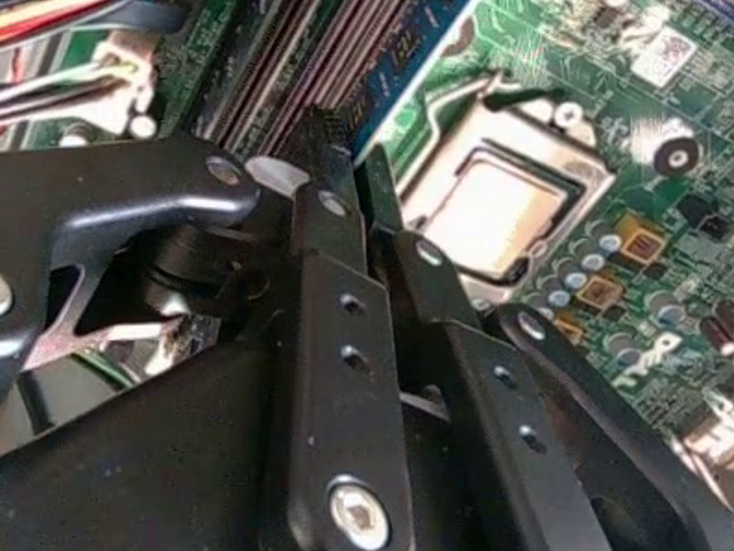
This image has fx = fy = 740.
Operator: checking depth order, point 577,274 or point 34,232 nearer the camera?
Robot: point 34,232
Operator: point 605,355 vs the processor socket @ 490,204, which is further away
Robot: point 605,355
Operator: Checking: how far is point 472,344 from my camera right now? Give it in centimetres.
Robot: 10.4
Operator: how far away is point 60,315 from the camera in this shot
Give it in centimetres.
Robot: 9.4
